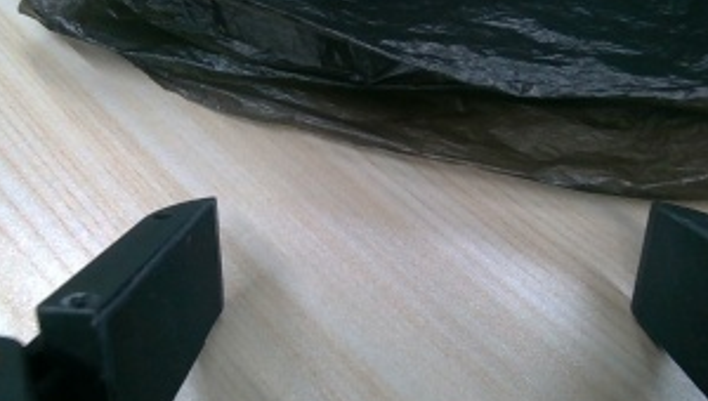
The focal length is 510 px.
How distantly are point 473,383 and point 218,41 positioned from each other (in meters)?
0.09

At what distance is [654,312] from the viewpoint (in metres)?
0.08

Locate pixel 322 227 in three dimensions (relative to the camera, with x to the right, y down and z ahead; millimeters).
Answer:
(-7, 6, 111)

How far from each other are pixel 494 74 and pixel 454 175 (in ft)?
0.09

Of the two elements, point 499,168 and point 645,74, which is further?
point 499,168

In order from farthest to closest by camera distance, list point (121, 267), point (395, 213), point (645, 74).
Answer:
point (395, 213), point (645, 74), point (121, 267)

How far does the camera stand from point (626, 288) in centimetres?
10.2

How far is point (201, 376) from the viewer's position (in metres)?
0.10

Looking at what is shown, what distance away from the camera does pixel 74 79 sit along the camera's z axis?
0.13 m

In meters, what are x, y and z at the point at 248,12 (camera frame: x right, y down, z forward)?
(-0.022, -0.039, 0.106)

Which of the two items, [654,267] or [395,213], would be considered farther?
[395,213]

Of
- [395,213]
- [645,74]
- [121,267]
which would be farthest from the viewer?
[395,213]

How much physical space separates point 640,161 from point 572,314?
3.6 centimetres

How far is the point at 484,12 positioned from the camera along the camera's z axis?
103 mm

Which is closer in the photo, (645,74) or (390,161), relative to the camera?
(645,74)

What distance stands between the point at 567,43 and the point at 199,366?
0.307 feet

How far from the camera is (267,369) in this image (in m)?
0.10

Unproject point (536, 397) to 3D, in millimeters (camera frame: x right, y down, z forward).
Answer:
(34, 36, 94)

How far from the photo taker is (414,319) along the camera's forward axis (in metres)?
0.10

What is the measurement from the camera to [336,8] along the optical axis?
4.10 inches

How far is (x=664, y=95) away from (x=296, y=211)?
0.07 meters

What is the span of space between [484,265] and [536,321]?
1.5 centimetres

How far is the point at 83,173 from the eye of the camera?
12.0cm
